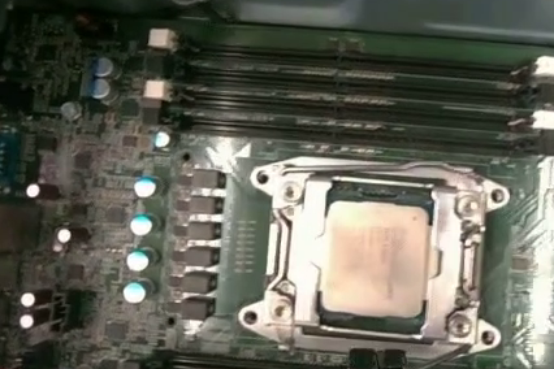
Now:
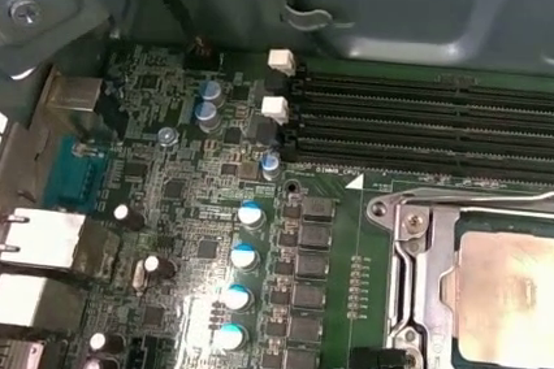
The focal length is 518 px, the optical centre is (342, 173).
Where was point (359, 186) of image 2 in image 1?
[247, 154]
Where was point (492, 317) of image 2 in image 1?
[352, 275]
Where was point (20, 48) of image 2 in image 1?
out of view
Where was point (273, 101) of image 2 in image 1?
[154, 86]
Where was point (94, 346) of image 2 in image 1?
[25, 303]
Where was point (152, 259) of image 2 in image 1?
[65, 231]
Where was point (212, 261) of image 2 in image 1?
[120, 226]
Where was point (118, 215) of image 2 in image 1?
[31, 193]
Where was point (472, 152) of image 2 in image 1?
[350, 122]
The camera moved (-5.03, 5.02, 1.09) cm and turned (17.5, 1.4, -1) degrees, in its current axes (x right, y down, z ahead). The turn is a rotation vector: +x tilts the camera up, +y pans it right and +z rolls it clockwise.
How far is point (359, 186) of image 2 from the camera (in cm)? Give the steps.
Match in image 1: (247, 154)
Lens distortion: small
Without the rotation = (247, 154) rotated by (-17.5, -1.4, 1) degrees = (229, 314)
Shift in x = 229 − 359 = -130 px
Pixels from centre = 229 − 342 = -113 px
Depth = (focal length × move right − pixels from centre × move ahead) / shift = (518 × (-5.03) − (-113) × 1.09) / (-130) = (-2605.54 − (-123.17)) / (-130) = -2482.37 / (-130) = 19.1 cm
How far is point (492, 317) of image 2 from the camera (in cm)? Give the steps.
Match in image 1: (352, 275)
Lens distortion: small
Without the rotation = (352, 275) rotated by (-17.5, -1.4, 1) degrees = (336, 456)
Shift in x = 336 − 492 = -156 px
Pixels from centre = 336 − 342 = -6 px
Depth = (focal length × move right − pixels from centre × move ahead) / shift = (518 × (-5.03) − (-6) × 1.09) / (-156) = (-2605.54 − (-6.54)) / (-156) = -2599 / (-156) = 16.7 cm
